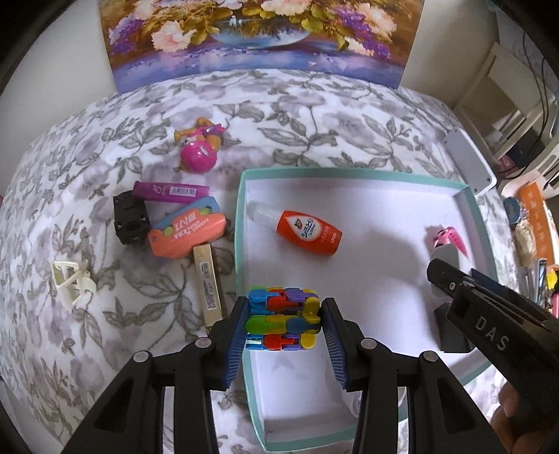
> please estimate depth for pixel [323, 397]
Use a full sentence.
The camera is separated from pixel [323, 397] by 5.6 inches.
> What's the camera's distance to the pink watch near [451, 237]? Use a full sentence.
The z-distance from the camera to the pink watch near [451, 237] is 7.6 inches.
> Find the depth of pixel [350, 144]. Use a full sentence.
Looking through the camera, pixel [350, 144] is about 9.1 inches away.
